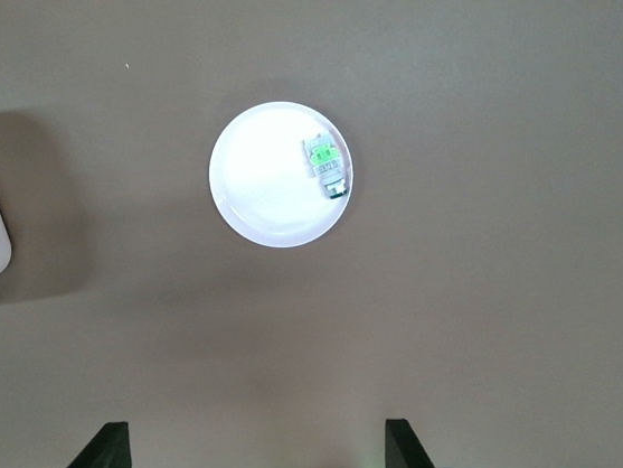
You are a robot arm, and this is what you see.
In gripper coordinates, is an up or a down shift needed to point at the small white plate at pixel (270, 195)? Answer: up
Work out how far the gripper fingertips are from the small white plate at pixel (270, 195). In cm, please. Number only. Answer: 44.0
